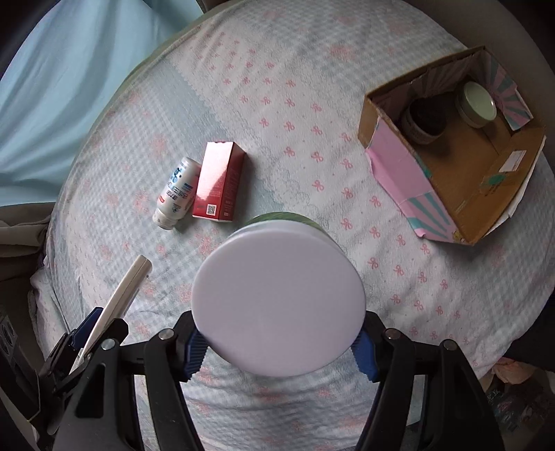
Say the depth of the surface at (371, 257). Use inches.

10.0 in

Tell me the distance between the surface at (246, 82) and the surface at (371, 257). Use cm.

33.0 cm

